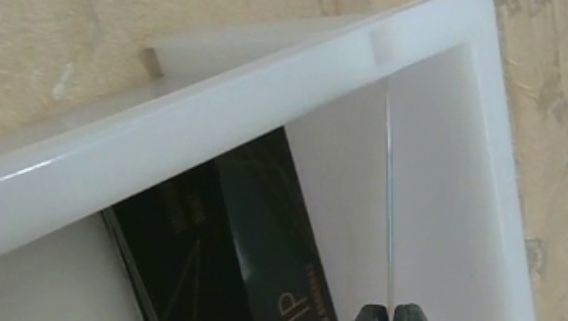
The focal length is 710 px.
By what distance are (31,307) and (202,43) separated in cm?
7.3

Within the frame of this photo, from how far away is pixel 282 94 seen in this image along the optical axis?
4.67 inches

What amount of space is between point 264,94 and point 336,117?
0.069 m

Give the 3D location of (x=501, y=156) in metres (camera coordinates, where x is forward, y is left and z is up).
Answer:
(0.157, -0.049, 0.001)

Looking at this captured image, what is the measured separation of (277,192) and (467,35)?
76 mm

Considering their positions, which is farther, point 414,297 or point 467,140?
point 414,297

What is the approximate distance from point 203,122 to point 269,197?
9.2 cm

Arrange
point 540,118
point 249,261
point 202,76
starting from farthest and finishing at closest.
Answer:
point 540,118, point 249,261, point 202,76

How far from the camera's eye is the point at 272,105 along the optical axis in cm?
11.8

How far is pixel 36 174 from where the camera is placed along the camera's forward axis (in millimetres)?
96

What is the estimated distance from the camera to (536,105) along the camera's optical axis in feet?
0.995

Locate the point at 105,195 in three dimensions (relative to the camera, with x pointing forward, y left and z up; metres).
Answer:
(0.102, 0.024, -0.005)

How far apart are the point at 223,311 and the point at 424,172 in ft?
0.223

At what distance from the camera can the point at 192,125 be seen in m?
0.109

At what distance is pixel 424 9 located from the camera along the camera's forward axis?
13.9 centimetres

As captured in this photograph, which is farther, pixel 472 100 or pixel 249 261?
pixel 249 261

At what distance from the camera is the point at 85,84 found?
18.1cm

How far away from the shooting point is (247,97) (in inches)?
4.53

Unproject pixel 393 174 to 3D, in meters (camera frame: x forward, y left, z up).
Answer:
(0.174, -0.027, -0.003)

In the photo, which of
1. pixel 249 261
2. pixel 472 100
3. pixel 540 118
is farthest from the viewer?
pixel 540 118

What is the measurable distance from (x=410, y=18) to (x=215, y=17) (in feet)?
0.257

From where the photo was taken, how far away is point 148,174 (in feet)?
0.344

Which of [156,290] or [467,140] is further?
[156,290]
